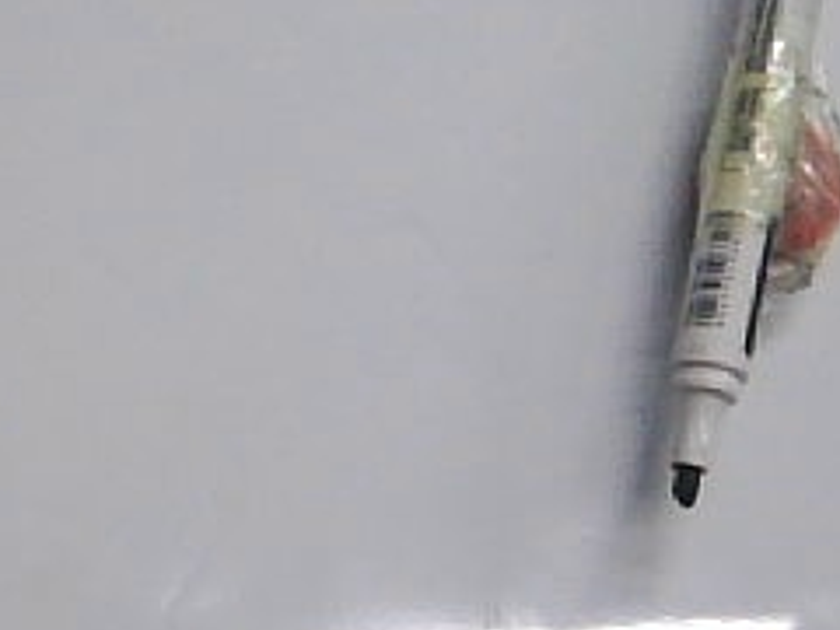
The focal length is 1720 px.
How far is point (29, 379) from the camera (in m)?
0.337
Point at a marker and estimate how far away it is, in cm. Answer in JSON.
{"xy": [771, 57], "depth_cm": 33.9}
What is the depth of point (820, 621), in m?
0.338
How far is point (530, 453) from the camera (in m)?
0.340
